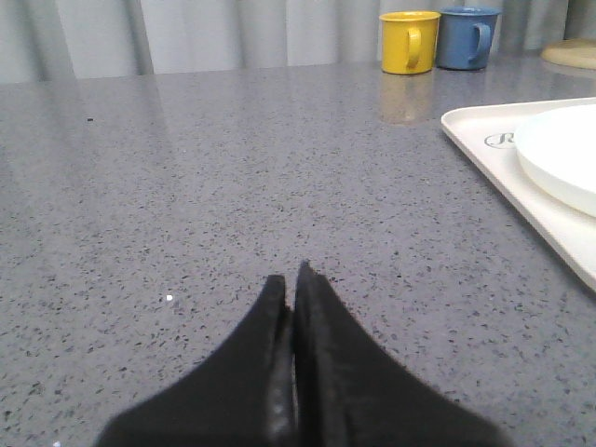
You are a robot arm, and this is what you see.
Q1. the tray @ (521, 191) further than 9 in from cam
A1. yes

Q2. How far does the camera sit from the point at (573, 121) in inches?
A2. 14.4 in

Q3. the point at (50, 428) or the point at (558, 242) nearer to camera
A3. the point at (50, 428)

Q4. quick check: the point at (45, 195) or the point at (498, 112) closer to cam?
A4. the point at (45, 195)

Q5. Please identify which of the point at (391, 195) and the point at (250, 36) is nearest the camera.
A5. the point at (391, 195)

